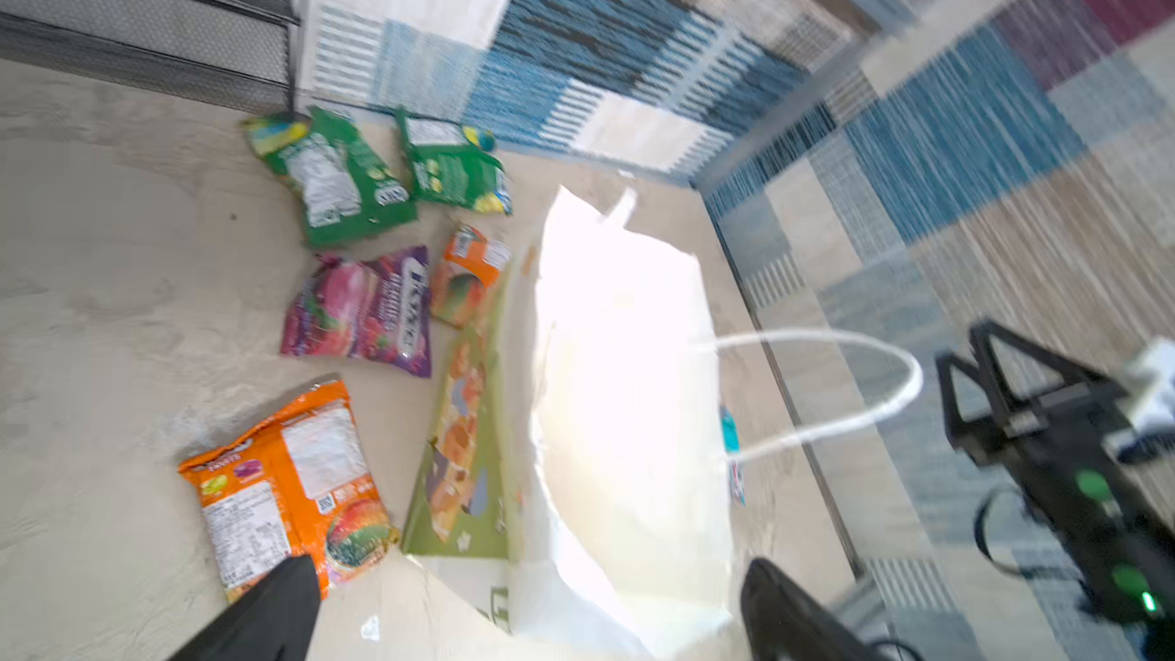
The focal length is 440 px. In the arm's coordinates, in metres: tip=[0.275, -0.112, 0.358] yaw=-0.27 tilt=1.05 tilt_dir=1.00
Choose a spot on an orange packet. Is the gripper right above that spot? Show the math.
Orange packet: at (287, 490)
Spot straight below the gripper: (328, 592)
Offset right in the picture ≈ -0.048 m
Offset up in the picture ≈ 0.066 m
Picture right, in the arm's axes = (cos(yaw), sin(yaw)) = (cos(-0.27), sin(-0.27)) = (0.964, -0.267)
Picture up, in the arm's axes = (-sin(yaw), cos(yaw)) = (0.267, 0.964)
Move = offset right × picture right + offset up × picture up = -0.048 × (0.964, -0.267) + 0.066 × (0.267, 0.964) = (-0.029, 0.076) m
Target = tip + move = (0.275, -0.112) + (-0.029, 0.076) = (0.246, -0.036) m
Distance to move = √((-0.029)² + 0.076²) = 0.081 m
Lined up (within 0.02 m)? 0.081 ≥ 0.02, so no
